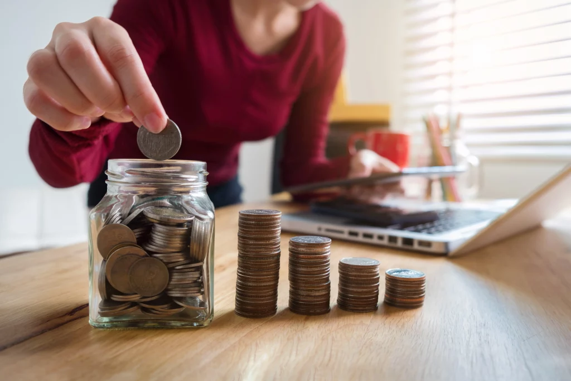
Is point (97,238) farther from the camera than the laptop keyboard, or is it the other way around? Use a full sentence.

Of point (97,238) and the laptop keyboard, the one farther from the camera is the laptop keyboard.

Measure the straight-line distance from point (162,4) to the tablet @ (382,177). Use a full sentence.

Measured in 3D, the distance from point (162,4) to the tablet @ (382,177) is 32.7 centimetres.

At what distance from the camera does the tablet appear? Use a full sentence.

Relative to the camera, the tablet sits at a depth of 68.9 centimetres.

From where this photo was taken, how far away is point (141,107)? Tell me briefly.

The distance between the lens and point (141,107) is 45.2 centimetres.

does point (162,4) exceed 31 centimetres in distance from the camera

yes

